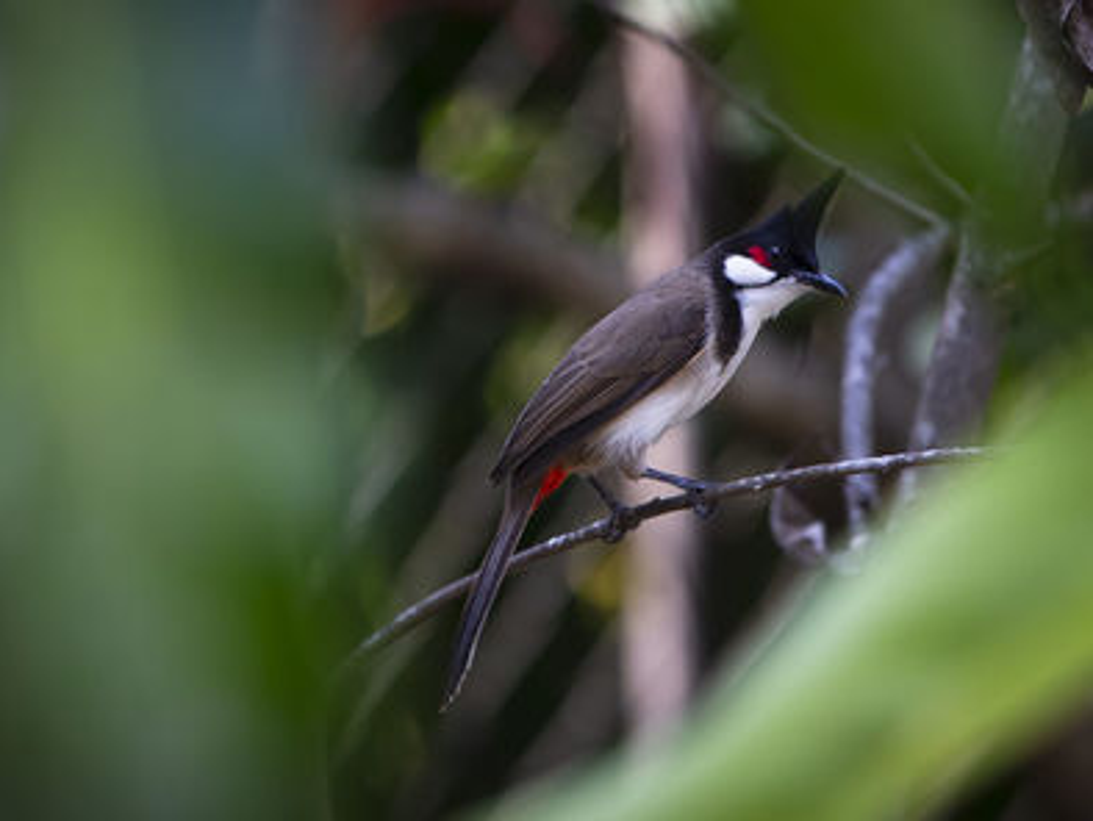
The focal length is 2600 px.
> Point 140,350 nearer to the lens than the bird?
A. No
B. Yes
B. Yes
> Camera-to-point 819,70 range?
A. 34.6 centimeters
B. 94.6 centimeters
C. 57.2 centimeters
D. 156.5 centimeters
A. 34.6 centimeters
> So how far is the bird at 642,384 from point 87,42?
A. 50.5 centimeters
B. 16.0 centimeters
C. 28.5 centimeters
A. 50.5 centimeters
